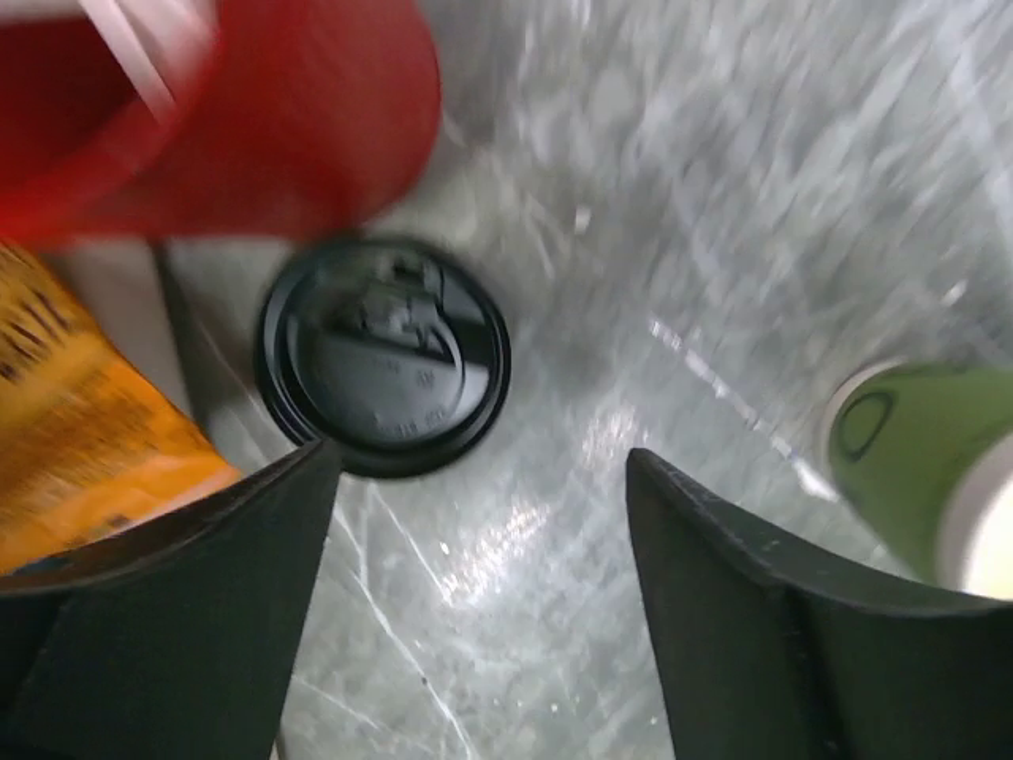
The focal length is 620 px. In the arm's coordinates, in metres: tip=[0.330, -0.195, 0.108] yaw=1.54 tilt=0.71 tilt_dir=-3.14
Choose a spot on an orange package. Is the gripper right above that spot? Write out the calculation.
Orange package: at (79, 429)
Spot straight below the gripper: (498, 391)
Gap right in the picture ≈ -0.123 m
Gap up in the picture ≈ -0.003 m
Picture right, in the arm's axes = (cos(yaw), sin(yaw)) = (cos(1.54), sin(1.54)) = (0.031, 1.000)
Picture up, in the arm's axes = (-sin(yaw), cos(yaw)) = (-1.000, 0.031)
Move = gap right × picture right + gap up × picture up = -0.123 × (0.031, 1.000) + (-0.003) × (-1.000, 0.031) = (-0.001, -0.123) m
Goal = tip + move = (0.330, -0.195) + (-0.001, -0.123) = (0.329, -0.318) m
Length of the move = √((-0.001)² + (-0.123)²) = 0.123 m
Lined up (within 0.02 m)? 0.123 ≥ 0.02, so no
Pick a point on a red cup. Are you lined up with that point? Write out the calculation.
Red cup: at (239, 111)
Spot straight below the gripper: (498, 391)
Gap right in the picture ≈ -0.038 m
Gap up in the picture ≈ 0.070 m
Picture right, in the arm's axes = (cos(yaw), sin(yaw)) = (cos(1.54), sin(1.54)) = (0.031, 1.000)
Picture up, in the arm's axes = (-sin(yaw), cos(yaw)) = (-1.000, 0.031)
Move = gap right × picture right + gap up × picture up = -0.038 × (0.031, 1.000) + 0.070 × (-1.000, 0.031) = (-0.071, -0.036) m
Goal = tip + move = (0.330, -0.195) + (-0.071, -0.036) = (0.259, -0.231) m
Length of the move = √((-0.071)² + (-0.036)²) = 0.080 m
Lined up (within 0.02 m)? 0.080 ≥ 0.02, so no
